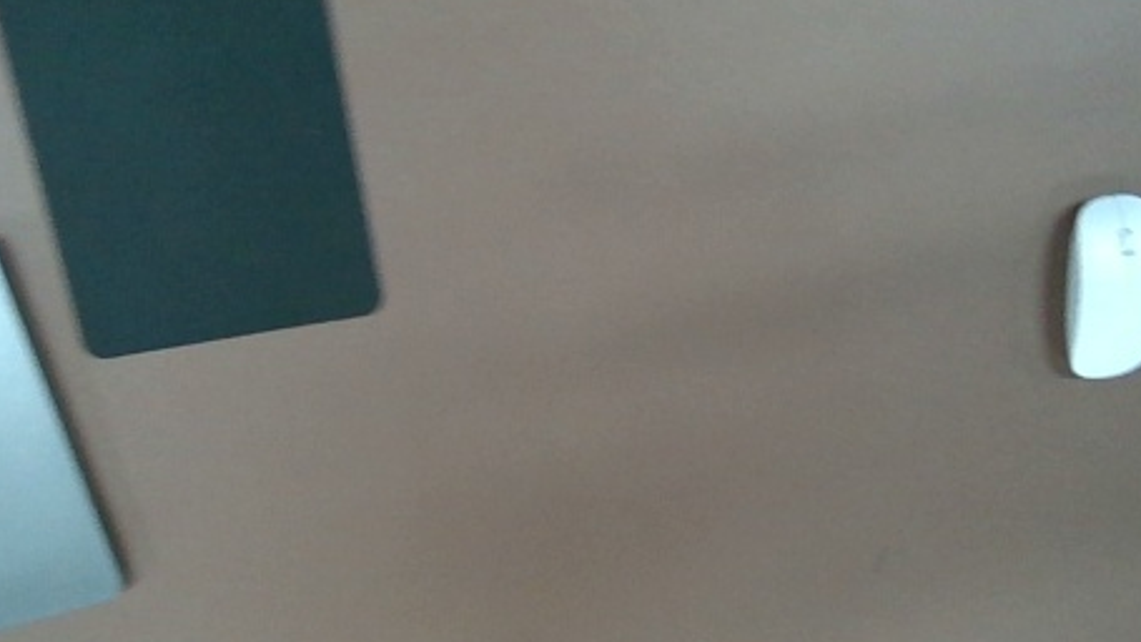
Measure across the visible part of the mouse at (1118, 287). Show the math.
Actual span ≈ 11.1 cm
Opposite edges: (1118, 194), (1118, 374)
Span in pixels = 374 - 194 = 180 px
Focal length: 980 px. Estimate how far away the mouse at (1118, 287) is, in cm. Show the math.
Distance from the camera = focal length · actual span / span in pixels = 980 · 11.1 / 180 = 60.4 cm
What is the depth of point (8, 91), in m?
0.489
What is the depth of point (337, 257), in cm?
53.2
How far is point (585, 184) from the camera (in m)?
0.543
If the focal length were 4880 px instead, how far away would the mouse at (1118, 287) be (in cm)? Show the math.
Distance from the camera = focal length · actual span / span in pixels = 4880 · 11.1 / 180 = 300.9 cm
